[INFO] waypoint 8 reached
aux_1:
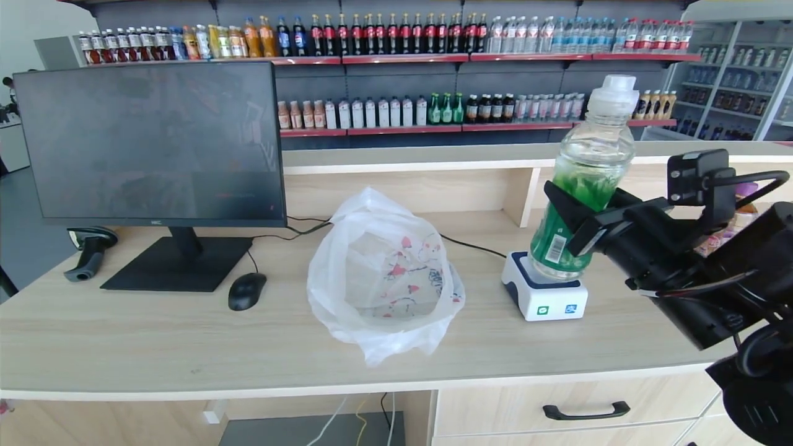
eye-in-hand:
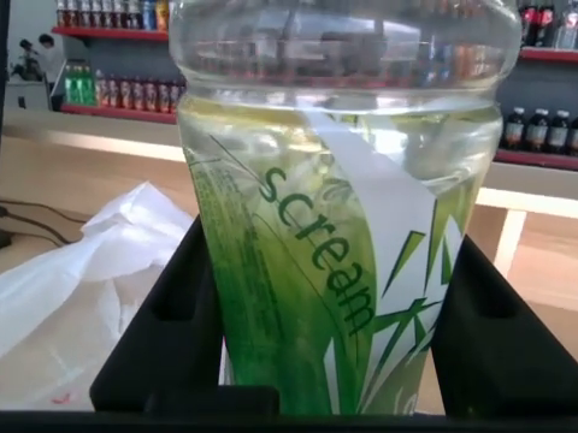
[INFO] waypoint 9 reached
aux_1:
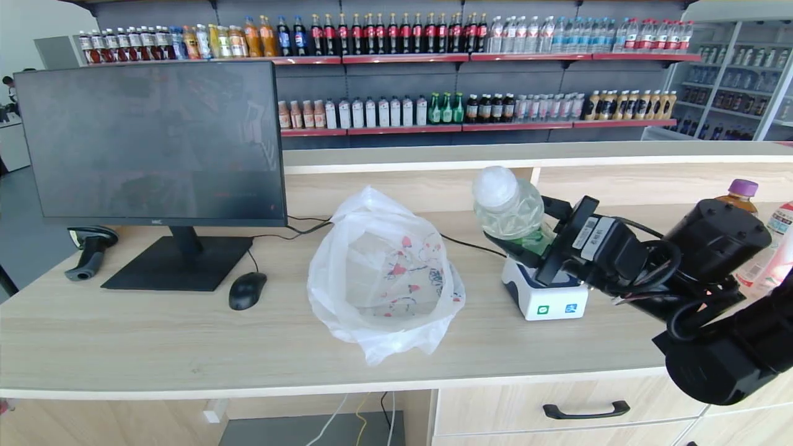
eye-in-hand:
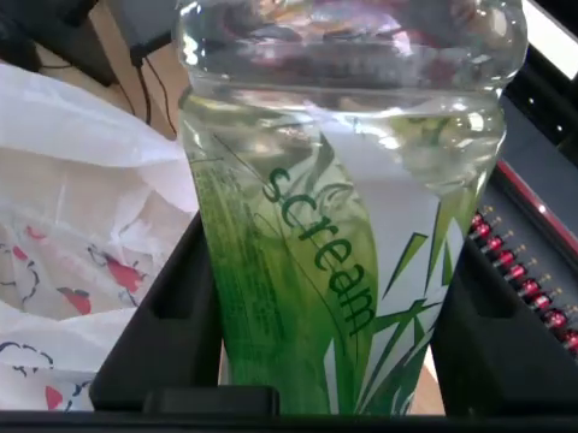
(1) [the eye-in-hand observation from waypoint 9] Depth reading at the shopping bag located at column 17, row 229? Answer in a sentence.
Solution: It's about 25.8 cm away.
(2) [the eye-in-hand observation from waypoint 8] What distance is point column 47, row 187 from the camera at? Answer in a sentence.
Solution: That's 67.8 cm.
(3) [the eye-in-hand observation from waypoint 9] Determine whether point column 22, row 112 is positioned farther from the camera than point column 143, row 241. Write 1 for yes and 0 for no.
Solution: 0
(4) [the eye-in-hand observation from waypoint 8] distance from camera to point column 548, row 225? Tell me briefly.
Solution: Close to 43.7 cm.
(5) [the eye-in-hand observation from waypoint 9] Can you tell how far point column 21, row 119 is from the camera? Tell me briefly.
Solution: Depth: 27.0 cm.
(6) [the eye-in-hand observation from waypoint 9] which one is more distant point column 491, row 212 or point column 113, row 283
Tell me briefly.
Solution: Point column 491, row 212, by depth.
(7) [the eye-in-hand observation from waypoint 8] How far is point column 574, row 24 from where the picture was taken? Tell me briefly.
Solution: Estimated at 149.5 cm.
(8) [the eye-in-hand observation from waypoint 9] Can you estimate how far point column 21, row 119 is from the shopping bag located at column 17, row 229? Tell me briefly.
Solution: 7.6 cm
